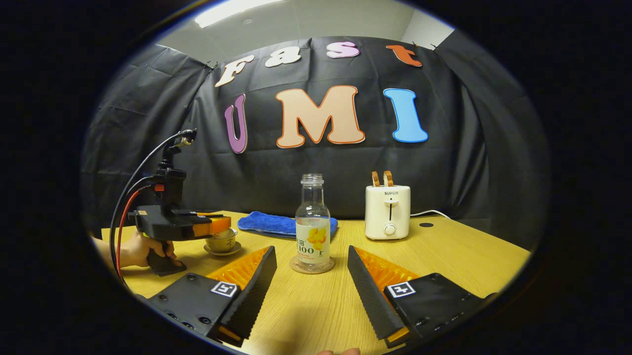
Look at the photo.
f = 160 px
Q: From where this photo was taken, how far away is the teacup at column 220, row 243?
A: The teacup at column 220, row 243 sits 28.0 cm from the camera.
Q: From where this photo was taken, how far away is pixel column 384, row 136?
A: Pixel column 384, row 136 sits 60.0 cm from the camera.
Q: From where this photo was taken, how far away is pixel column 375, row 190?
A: Pixel column 375, row 190 sits 42.1 cm from the camera.
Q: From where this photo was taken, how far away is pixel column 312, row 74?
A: Pixel column 312, row 74 sits 63.4 cm from the camera.
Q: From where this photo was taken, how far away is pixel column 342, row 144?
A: Pixel column 342, row 144 sits 63.4 cm from the camera.
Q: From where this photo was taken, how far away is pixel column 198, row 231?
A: Pixel column 198, row 231 sits 21.7 cm from the camera.
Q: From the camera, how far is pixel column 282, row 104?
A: The camera sees pixel column 282, row 104 at a depth of 65.9 cm.
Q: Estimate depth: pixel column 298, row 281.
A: The depth of pixel column 298, row 281 is 23.6 cm.
